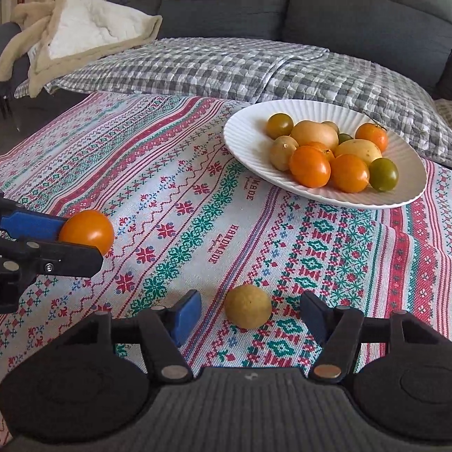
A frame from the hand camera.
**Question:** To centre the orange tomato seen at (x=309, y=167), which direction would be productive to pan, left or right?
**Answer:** Right

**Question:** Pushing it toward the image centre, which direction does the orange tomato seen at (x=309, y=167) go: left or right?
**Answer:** Left

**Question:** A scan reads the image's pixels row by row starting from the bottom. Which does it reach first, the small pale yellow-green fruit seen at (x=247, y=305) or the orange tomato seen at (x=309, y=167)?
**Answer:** The small pale yellow-green fruit

